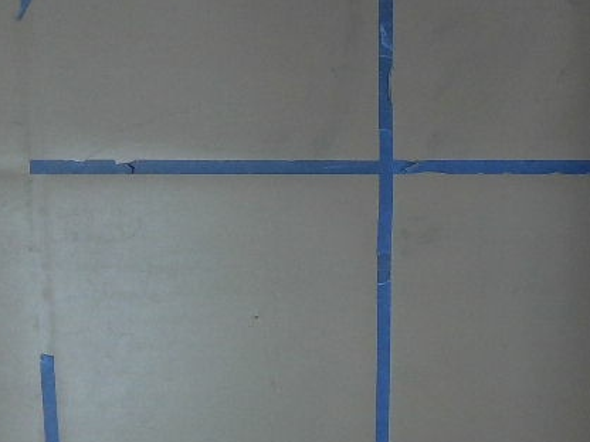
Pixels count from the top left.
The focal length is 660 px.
- Camera distance of the spot at pixel (244, 176)?
- Around 0.474 m
- Distance of the spot at pixel (180, 367) from camera < 1 m? Return a boolean.
- True
- How far from the camera would you say the spot at pixel (532, 13) is?
- Around 0.449 m
- Say the depth of the spot at pixel (318, 279).
- Around 0.480 m
- Let me know the depth of the spot at pixel (511, 377).
- Around 0.480 m
- What is the distance between the spot at pixel (532, 13) and the spot at pixel (180, 367), measured point to point?
- Around 0.357 m
- From where this photo was taken, how far away is the spot at pixel (582, 122)?
- Around 0.455 m
